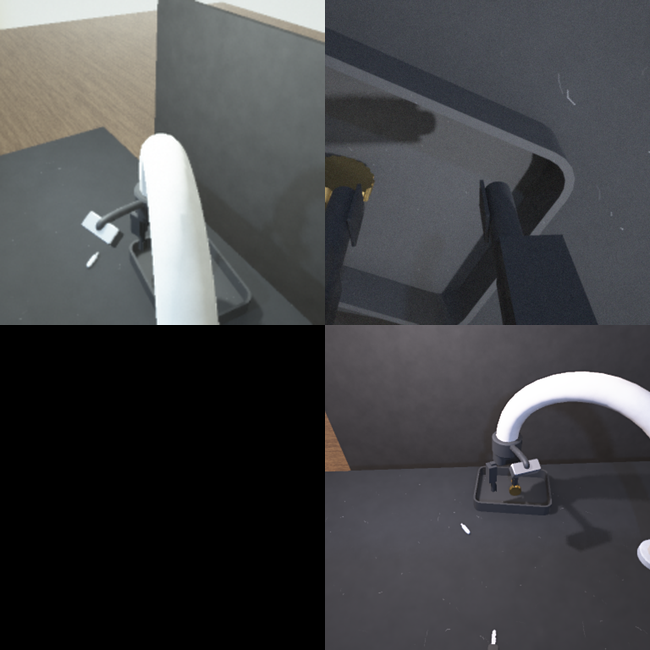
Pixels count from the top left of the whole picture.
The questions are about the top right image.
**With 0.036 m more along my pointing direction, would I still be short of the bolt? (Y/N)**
Y

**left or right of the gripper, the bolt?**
Left

